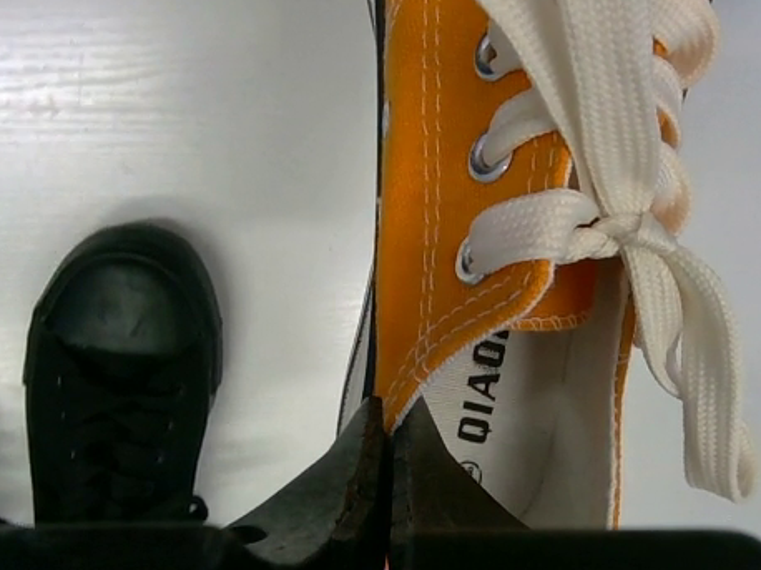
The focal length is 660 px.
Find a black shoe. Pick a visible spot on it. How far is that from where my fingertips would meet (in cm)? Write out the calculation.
Where the fingertips would meet: pixel (395, 407), depth ≈ 14.9 cm
Black shoe: pixel (125, 349), depth ≈ 29.3 cm
Ahead = object depth − fingertip depth = 29.3 − 14.9 = 14.4 cm
Right of the fingertips ≈ -12.6 cm
Down from the fingertips ≈ -0.7 cm
Distance = √(ahead² + right² + down²) = √(14.4² + (-12.6)² + (-0.7)²) = 19.1 cm
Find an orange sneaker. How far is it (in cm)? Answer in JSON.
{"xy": [545, 44], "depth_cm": 10.7}
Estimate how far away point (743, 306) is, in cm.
41.4
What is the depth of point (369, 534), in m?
0.076
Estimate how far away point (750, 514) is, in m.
0.471
